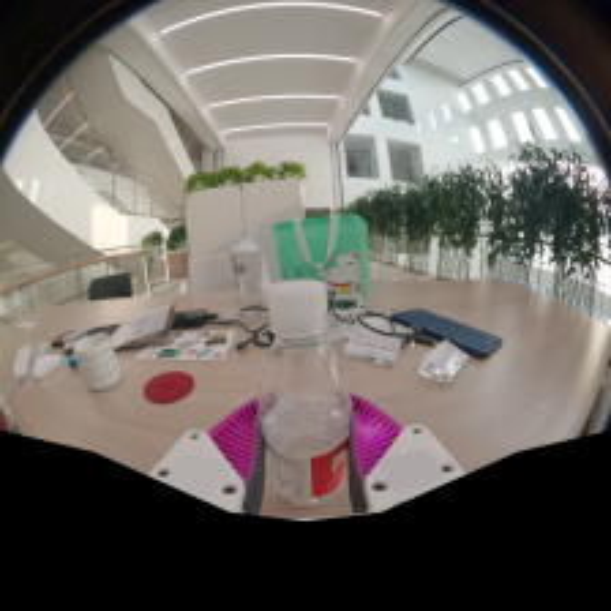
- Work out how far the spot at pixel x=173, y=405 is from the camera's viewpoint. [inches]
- Looks like 10.5 inches.
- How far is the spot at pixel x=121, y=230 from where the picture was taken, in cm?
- Estimated at 357.1 centimetres.
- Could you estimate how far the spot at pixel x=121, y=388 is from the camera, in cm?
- 28.0 centimetres, roughly.
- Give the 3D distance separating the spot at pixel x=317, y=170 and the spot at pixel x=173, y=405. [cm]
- That's roughly 794.0 centimetres.
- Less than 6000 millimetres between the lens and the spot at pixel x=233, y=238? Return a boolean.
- true
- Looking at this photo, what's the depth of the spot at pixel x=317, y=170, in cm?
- It's roughly 682.4 centimetres from the lens.
